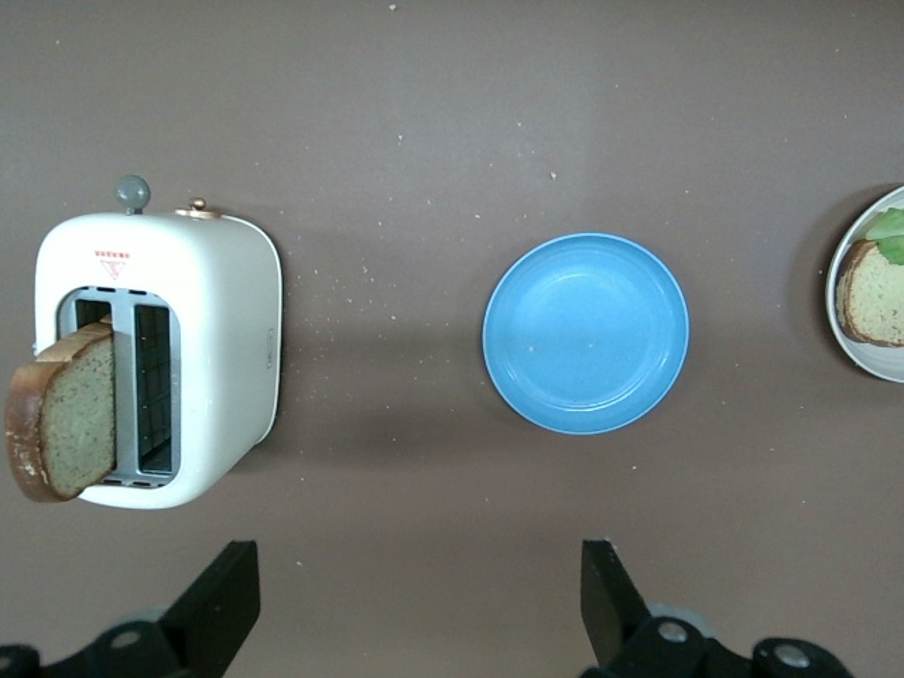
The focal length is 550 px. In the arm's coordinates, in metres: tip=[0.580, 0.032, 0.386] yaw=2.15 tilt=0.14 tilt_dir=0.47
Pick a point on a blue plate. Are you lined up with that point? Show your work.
Blue plate: at (585, 324)
Going straight down, the gripper lands at: (452, 317)
Error right in the picture ≈ 0.132 m
Error up in the picture ≈ -0.007 m
Picture right, in the arm's axes = (cos(yaw), sin(yaw)) = (cos(2.15), sin(2.15)) = (-0.547, 0.837)
Picture up, in the arm's axes = (-sin(yaw), cos(yaw)) = (-0.837, -0.547)
Move = error right · picture right + error up · picture up = 0.132 · (-0.547, 0.837) + (-0.007) · (-0.837, -0.547) = (-0.066, 0.114) m
Goal = tip + move = (0.580, 0.032) + (-0.066, 0.114) = (0.514, 0.146) m
Length of the move = √((-0.066)² + 0.114²) = 0.132 m
Lined up (within 0.02 m)? 0.132 ≥ 0.02, so no
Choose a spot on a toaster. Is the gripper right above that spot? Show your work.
Toaster: at (187, 281)
Going straight down, the gripper lands at: (452, 317)
Error right in the picture ≈ -0.181 m
Error up in the picture ≈ 0.058 m
Picture right, in the arm's axes = (cos(yaw), sin(yaw)) = (cos(2.15), sin(2.15)) = (-0.547, 0.837)
Picture up, in the arm's axes = (-sin(yaw), cos(yaw)) = (-0.837, -0.547)
Move = error right · picture right + error up · picture up = -0.181 · (-0.547, 0.837) + 0.058 · (-0.837, -0.547) = (0.050, -0.183) m
Goal = tip + move = (0.580, 0.032) + (0.050, -0.183) = (0.630, -0.151) m
Length of the move = √(0.050² + (-0.183)²) = 0.190 m
Lined up (within 0.02 m)? 0.190 ≥ 0.02, so no
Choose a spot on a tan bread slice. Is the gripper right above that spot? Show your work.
Tan bread slice: at (61, 406)
Going straight down, the gripper lands at: (452, 317)
Error right in the picture ≈ -0.243 m
Error up in the picture ≈ -0.013 m
Picture right, in the arm's axes = (cos(yaw), sin(yaw)) = (cos(2.15), sin(2.15)) = (-0.547, 0.837)
Picture up, in the arm's axes = (-sin(yaw), cos(yaw)) = (-0.837, -0.547)
Move = error right · picture right + error up · picture up = -0.243 · (-0.547, 0.837) + (-0.013) · (-0.837, -0.547) = (0.144, -0.196) m
Goal = tip + move = (0.580, 0.032) + (0.144, -0.196) = (0.724, -0.164) m
Length of the move = √(0.144² + (-0.196)²) = 0.243 m
Lined up (within 0.02 m)? 0.243 ≥ 0.02, so no
